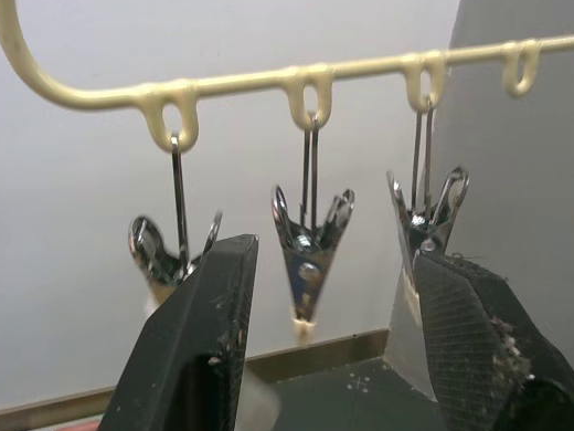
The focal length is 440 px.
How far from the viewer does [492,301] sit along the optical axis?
0.236 feet

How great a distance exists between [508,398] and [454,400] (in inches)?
0.63

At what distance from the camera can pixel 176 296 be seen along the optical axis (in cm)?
7.5

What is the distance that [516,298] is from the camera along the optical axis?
73mm

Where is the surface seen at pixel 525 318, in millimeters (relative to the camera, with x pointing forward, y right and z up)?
(69, 39, -17)

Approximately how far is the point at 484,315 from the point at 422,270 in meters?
0.033

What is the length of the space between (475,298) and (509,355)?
0.48 inches

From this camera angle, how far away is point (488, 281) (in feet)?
0.253

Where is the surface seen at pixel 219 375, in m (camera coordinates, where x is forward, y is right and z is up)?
(0.063, -0.010, -0.023)

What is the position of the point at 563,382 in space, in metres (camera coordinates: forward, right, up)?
(0.059, 0.039, -0.024)

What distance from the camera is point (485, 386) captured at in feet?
0.216

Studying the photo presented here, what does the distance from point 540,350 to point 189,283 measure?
5.8 centimetres

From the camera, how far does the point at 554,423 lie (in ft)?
0.192

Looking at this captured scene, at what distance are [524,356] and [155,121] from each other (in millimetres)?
155

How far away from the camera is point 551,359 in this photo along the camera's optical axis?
0.062 meters

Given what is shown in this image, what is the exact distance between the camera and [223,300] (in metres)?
0.071

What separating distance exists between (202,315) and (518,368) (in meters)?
0.048

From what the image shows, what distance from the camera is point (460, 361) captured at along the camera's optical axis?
74 millimetres
